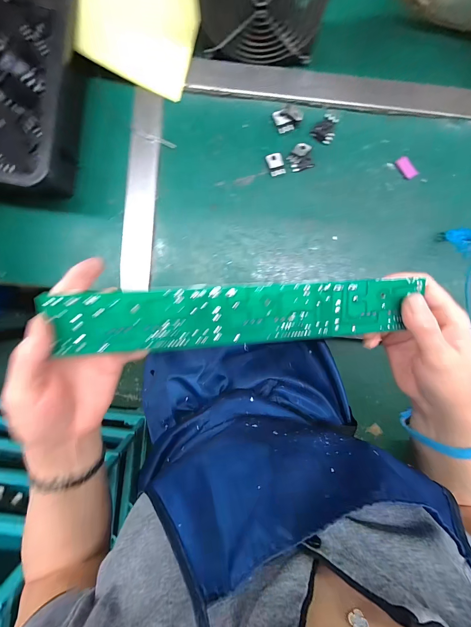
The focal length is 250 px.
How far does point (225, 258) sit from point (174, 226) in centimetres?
7.1

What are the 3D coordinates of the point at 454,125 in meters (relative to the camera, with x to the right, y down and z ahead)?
(0.256, -0.220, 0.297)

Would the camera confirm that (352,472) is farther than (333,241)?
No

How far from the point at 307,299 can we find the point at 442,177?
0.26m

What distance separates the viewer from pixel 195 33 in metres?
0.27

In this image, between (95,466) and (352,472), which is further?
(95,466)

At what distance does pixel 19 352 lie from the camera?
0.16m

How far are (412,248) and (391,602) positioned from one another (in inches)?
12.33

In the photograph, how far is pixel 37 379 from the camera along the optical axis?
0.17 meters

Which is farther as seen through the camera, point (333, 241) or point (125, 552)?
point (333, 241)

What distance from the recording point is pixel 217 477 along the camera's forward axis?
8.32 inches

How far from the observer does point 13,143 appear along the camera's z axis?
0.29 meters

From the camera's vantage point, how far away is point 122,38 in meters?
0.26

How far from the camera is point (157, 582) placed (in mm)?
170

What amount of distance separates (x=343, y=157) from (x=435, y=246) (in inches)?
6.04

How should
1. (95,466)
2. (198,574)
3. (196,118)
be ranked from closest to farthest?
(198,574) → (95,466) → (196,118)

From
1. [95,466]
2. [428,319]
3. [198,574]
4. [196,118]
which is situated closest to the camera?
[198,574]

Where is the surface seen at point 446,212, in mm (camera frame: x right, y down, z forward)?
(250, -119, 300)

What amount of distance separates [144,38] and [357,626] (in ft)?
1.64

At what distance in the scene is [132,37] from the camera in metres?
0.26

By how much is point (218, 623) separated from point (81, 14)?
491 millimetres

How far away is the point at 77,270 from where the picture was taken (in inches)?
7.41

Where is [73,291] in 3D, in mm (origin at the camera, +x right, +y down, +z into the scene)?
(-120, -16, 189)
